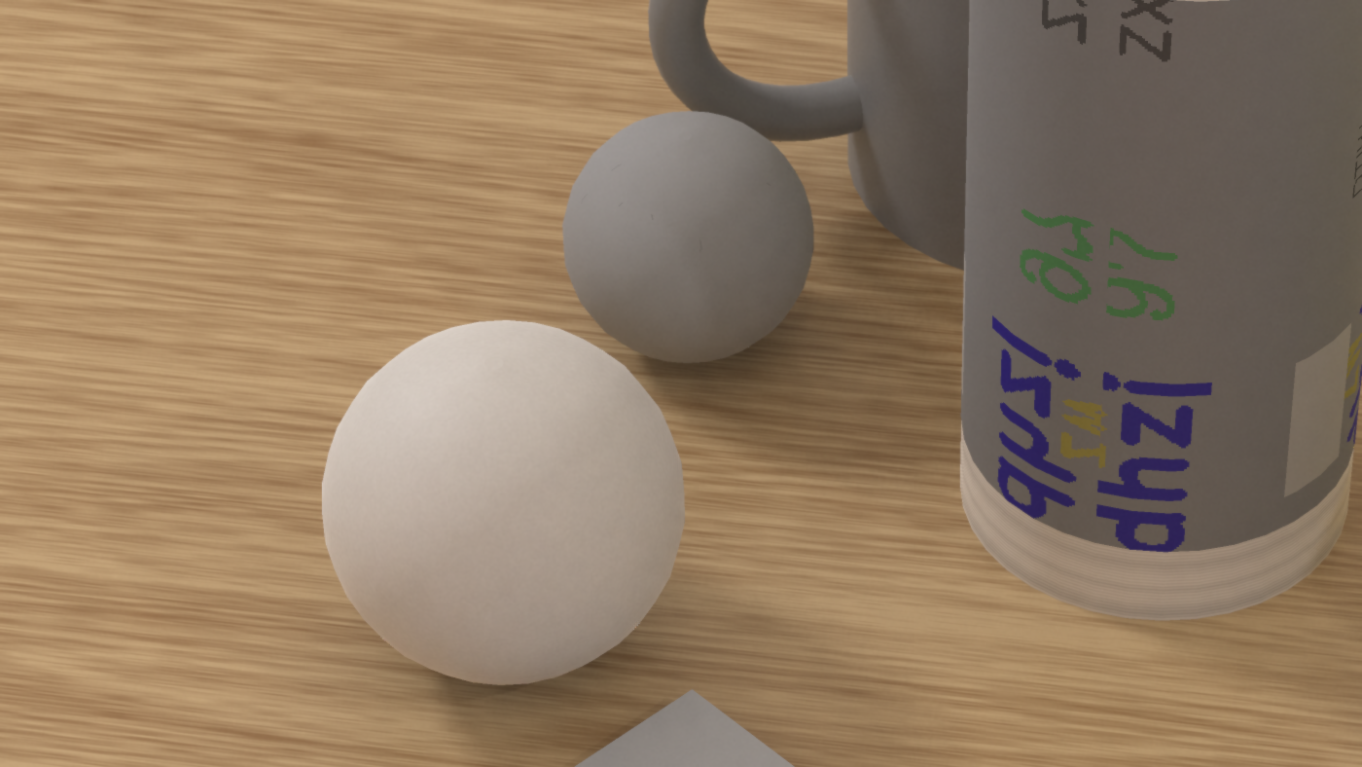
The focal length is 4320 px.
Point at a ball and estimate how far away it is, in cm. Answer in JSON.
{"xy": [688, 237], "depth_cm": 71.4}
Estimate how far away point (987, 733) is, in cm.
67.3
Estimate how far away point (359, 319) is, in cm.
75.4
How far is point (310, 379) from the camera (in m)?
0.74
